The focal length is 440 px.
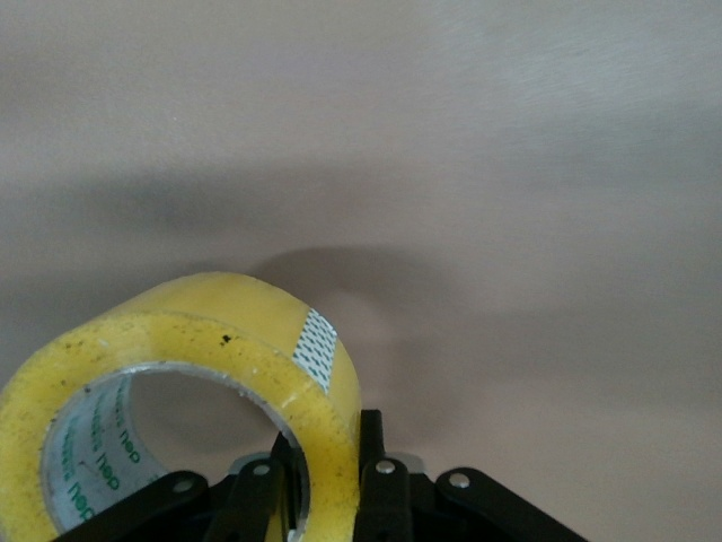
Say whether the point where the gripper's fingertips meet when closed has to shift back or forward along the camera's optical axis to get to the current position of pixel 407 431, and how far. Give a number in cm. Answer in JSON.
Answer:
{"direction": "forward", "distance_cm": 6.5}

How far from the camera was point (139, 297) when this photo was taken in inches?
5.19

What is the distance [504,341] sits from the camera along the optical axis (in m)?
0.213

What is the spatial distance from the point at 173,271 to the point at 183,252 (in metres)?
0.011

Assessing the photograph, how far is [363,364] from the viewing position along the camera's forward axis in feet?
0.721

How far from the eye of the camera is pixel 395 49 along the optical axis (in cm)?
18.3

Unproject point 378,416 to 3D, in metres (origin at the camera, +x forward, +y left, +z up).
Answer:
(0.155, -0.005, -0.051)

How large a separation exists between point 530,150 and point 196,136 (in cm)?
14.8

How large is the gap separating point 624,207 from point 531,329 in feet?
0.225

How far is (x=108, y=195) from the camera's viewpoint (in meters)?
0.204

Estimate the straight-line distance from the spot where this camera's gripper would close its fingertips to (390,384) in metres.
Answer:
0.063

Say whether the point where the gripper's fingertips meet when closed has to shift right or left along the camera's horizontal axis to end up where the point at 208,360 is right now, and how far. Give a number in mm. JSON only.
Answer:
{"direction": "left", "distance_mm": 30}

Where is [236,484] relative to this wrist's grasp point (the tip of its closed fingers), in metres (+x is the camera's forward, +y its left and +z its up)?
(-0.053, 0.022, 0.006)

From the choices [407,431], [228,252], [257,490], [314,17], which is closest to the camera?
[257,490]

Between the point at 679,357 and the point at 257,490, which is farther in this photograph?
the point at 679,357

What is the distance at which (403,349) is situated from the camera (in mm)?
217

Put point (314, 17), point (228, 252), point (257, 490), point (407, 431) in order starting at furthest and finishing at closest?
point (407, 431) → point (228, 252) → point (314, 17) → point (257, 490)

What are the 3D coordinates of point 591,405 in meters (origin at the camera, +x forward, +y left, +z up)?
(0.218, -0.115, -0.067)

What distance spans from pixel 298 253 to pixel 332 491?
0.366ft

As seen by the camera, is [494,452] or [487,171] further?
[494,452]

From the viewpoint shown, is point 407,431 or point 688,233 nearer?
point 688,233

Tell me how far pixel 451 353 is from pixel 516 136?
106mm

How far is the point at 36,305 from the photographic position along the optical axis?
0.724ft

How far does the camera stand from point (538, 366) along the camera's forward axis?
21.5 centimetres

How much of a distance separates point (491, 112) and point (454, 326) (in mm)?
99

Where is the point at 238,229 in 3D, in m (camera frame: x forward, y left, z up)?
(0.205, 0.059, 0.020)

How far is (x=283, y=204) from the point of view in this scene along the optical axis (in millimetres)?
202
